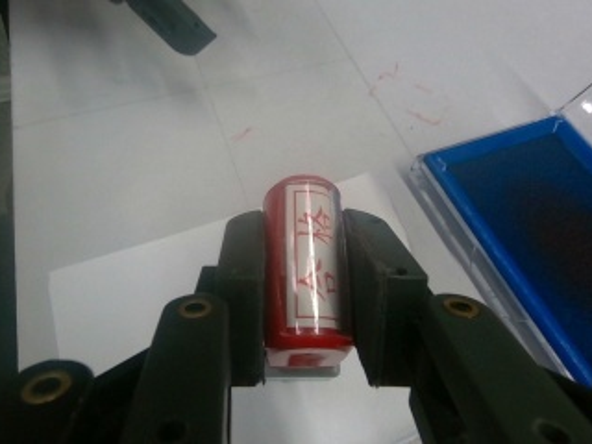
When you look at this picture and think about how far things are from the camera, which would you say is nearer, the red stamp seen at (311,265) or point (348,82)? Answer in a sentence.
The red stamp seen at (311,265) is closer.
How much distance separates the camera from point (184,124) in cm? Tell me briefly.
21.6cm from the camera.
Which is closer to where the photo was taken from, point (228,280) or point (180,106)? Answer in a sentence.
Point (228,280) sits closer.
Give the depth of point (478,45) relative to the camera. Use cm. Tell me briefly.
26.7cm from the camera.
